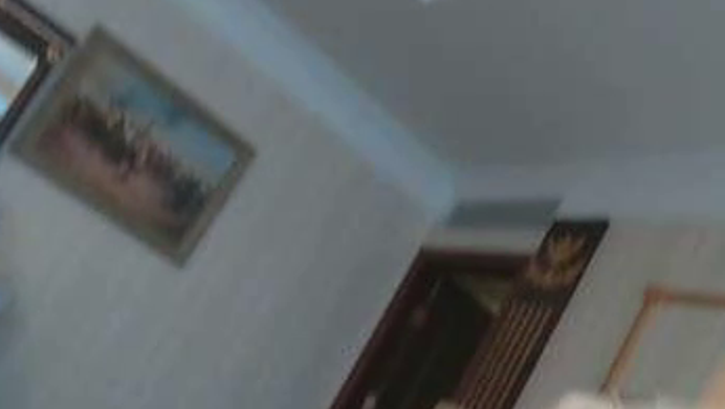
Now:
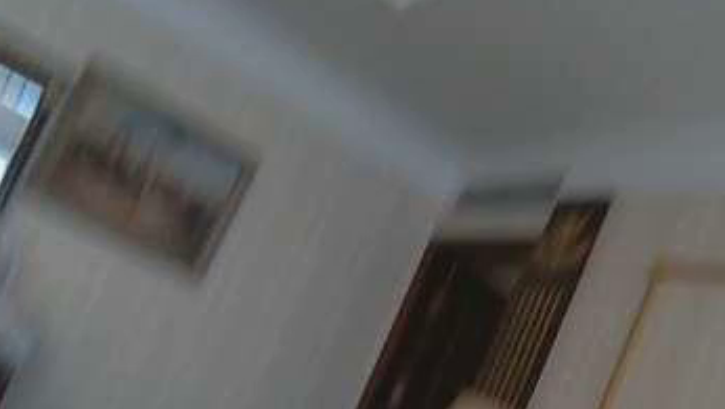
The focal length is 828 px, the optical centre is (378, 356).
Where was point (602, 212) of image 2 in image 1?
[598, 236]
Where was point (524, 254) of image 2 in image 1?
[516, 272]
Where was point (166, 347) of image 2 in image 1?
[140, 325]
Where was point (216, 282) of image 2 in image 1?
[201, 264]
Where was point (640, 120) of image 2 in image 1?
[644, 148]
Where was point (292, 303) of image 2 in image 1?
[273, 297]
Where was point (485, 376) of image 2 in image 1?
[465, 389]
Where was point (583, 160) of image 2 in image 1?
[582, 184]
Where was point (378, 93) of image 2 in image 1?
[384, 97]
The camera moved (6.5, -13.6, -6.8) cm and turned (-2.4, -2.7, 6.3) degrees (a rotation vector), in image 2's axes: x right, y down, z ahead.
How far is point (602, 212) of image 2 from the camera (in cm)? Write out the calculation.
Match in image 1: (598, 236)
Lens distortion: small
Corrected for the turn = (598, 236) rotated by (2.4, 2.7, -6.3) degrees = (625, 172)
Parallax in y = 172 - 212 = -40 px
Pixels from centre = 172 - 356 = -184 px
Depth = (focal length · move down - pixels from centre · move ahead) / parallax = (828 · (-13.6) - (-184) · (-6.8)) / (-40) = (-11260.8 - 1251.2) / (-40) = -12512 / (-40) = 312.8 cm
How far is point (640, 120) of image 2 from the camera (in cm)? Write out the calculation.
Match in image 1: (644, 148)
Lens distortion: small
Corrected for the turn = (644, 148) rotated by (2.4, 2.7, -6.3) degrees = (664, 76)
Parallax in y = 76 - 120 = -44 px
Pixels from centre = 76 - 356 = -280 px
Depth = (focal length · move down - pixels from centre · move ahead) / parallax = (828 · (-13.6) - (-280) · (-6.8)) / (-44) = (-11260.8 - 1904) / (-44) = -13164.8 / (-44) = 299.2 cm
